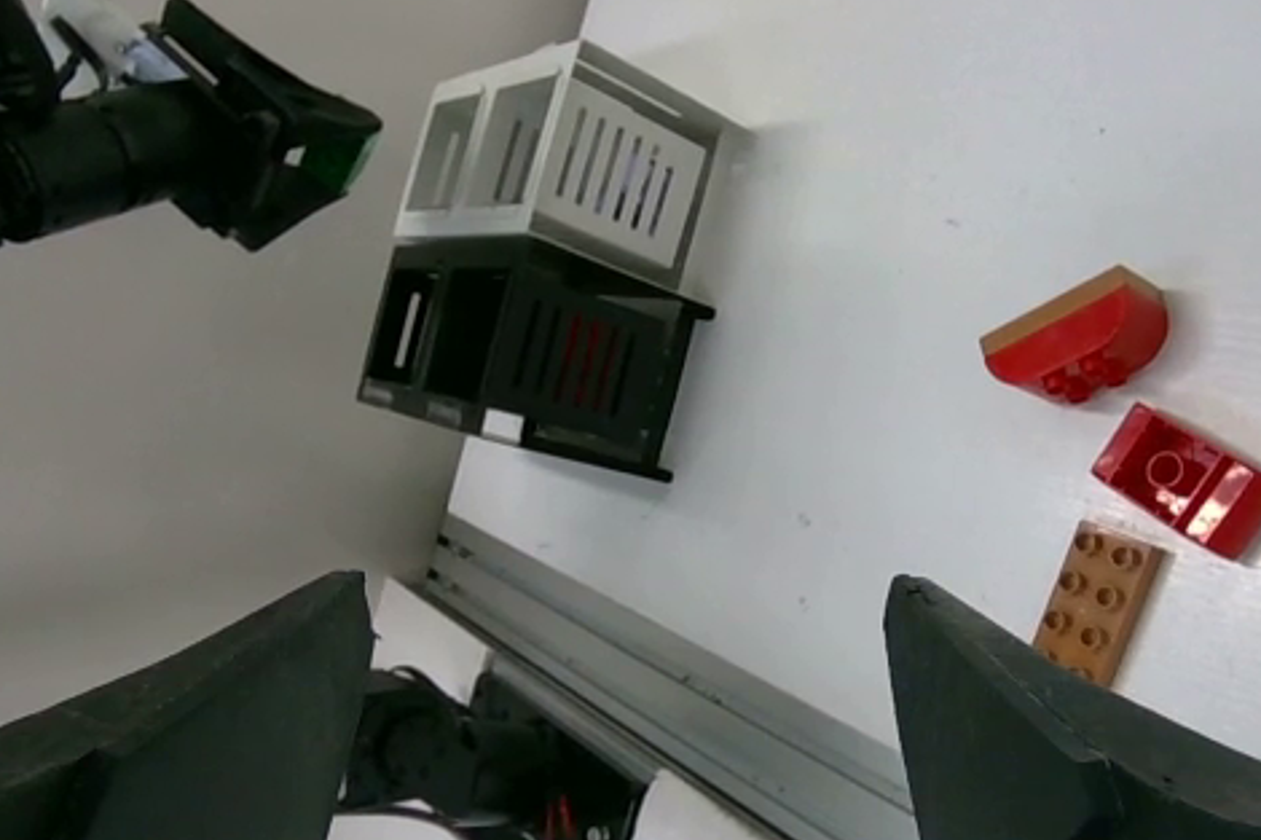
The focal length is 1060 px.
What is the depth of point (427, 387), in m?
0.613
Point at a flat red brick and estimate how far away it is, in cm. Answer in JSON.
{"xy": [1187, 481], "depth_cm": 36.3}
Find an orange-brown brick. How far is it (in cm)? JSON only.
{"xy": [1095, 602], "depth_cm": 38.7}
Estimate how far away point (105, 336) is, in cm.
74.0
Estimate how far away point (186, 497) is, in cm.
78.8
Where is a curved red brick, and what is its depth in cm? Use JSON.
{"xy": [1077, 334], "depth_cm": 39.4}
